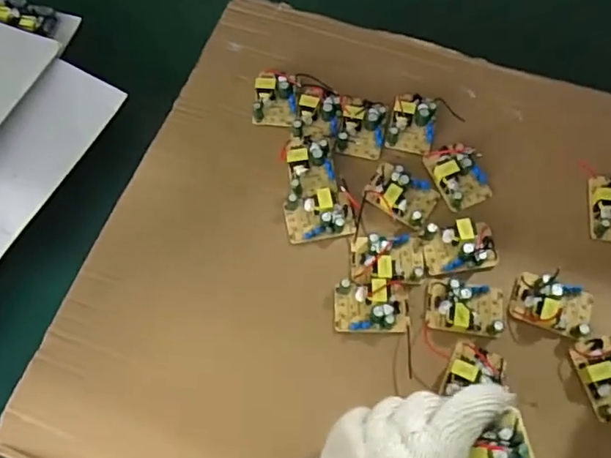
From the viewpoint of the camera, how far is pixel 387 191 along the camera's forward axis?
0.410m

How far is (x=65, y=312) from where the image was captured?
38.7 centimetres

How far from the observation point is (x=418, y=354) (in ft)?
1.264

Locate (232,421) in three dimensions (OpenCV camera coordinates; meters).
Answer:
(-0.056, 0.148, 0.426)

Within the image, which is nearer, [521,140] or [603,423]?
[603,423]

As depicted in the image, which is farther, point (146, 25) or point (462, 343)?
point (146, 25)

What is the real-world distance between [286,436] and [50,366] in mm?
184

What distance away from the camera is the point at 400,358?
1.244 ft

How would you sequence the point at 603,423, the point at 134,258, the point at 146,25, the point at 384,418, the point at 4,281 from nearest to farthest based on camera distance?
the point at 384,418
the point at 603,423
the point at 134,258
the point at 4,281
the point at 146,25

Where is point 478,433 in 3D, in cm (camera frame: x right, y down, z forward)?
(8.7, 10.3, 27.8)

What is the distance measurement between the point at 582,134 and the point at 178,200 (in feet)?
1.077

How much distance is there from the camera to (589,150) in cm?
44.5

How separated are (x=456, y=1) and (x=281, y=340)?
56.7 centimetres

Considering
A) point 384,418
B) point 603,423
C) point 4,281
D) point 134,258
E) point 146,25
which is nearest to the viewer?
point 384,418

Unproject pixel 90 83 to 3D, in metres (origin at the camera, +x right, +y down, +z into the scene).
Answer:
(-0.205, -0.139, 0.529)

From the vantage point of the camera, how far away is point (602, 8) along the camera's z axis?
68.4cm

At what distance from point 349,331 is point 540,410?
0.442ft

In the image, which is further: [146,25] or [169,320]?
[146,25]

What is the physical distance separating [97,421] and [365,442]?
0.185 meters

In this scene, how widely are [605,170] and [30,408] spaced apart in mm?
459

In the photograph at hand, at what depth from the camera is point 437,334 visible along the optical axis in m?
0.383

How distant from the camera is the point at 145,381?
15.64 inches

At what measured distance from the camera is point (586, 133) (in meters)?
0.445
